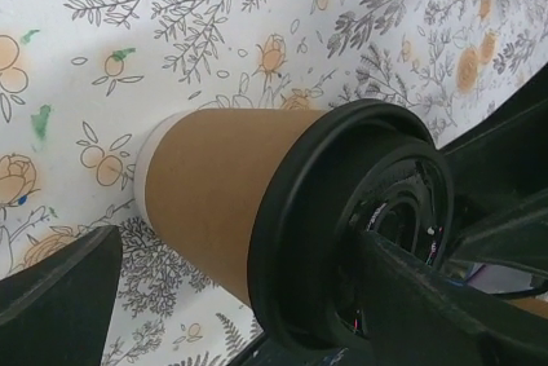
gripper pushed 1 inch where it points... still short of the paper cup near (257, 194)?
no
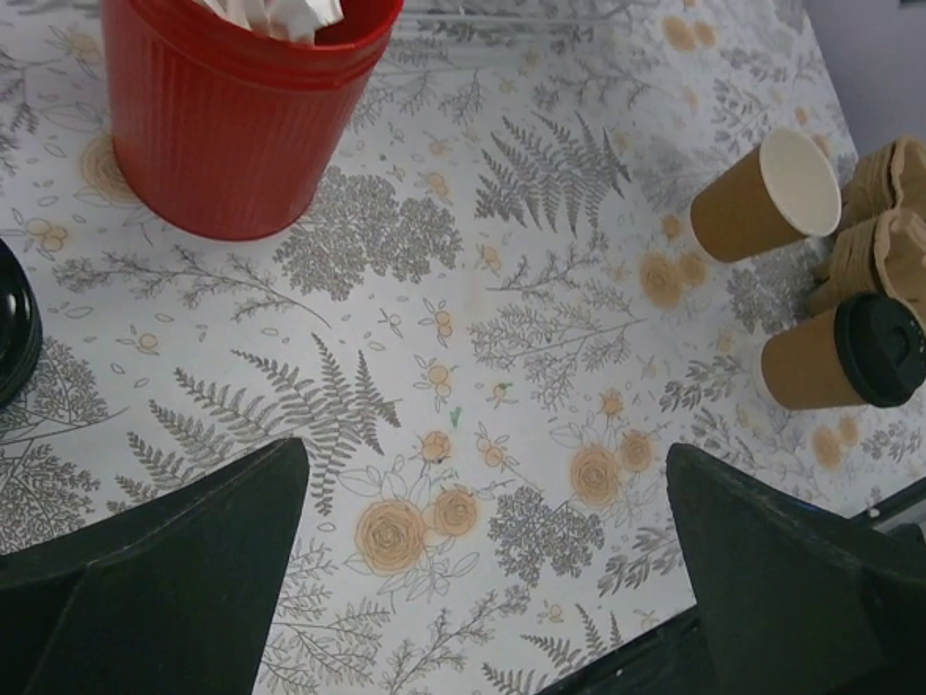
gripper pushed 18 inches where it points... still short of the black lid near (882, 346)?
no
